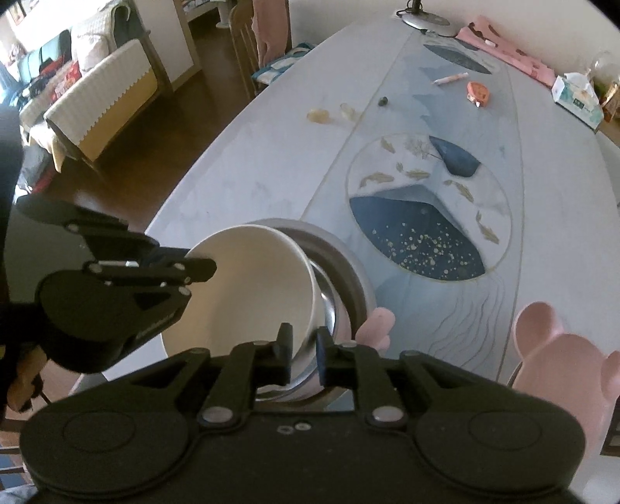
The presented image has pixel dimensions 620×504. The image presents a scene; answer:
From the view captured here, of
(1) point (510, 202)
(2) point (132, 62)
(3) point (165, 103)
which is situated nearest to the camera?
(1) point (510, 202)

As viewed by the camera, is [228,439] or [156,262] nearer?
[228,439]

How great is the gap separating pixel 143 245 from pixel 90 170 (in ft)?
6.433

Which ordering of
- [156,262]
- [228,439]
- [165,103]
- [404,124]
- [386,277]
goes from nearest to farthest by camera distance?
[228,439]
[156,262]
[386,277]
[404,124]
[165,103]

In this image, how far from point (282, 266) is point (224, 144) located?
312 millimetres

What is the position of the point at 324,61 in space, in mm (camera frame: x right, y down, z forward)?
(44, -428, 498)

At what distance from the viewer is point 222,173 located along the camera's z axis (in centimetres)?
38.4

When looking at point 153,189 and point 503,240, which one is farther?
point 153,189

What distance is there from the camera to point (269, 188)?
368mm

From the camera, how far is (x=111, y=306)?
3.96 inches

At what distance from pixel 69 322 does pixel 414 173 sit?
405 mm

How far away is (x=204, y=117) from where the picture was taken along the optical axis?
1.547 metres

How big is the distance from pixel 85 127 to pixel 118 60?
43.1 cm

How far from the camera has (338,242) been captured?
26.9cm

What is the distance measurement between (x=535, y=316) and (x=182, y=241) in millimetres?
423

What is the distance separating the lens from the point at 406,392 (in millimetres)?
74

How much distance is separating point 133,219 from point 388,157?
4.404ft

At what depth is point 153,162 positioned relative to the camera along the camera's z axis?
4.672 ft

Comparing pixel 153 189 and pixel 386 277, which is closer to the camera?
pixel 386 277

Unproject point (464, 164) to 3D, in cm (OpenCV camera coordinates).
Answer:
(24.5, -15.3, 37.3)

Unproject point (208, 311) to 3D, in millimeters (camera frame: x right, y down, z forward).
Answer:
(-67, 33, 193)

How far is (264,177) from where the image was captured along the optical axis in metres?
0.376

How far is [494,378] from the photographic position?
25.7cm
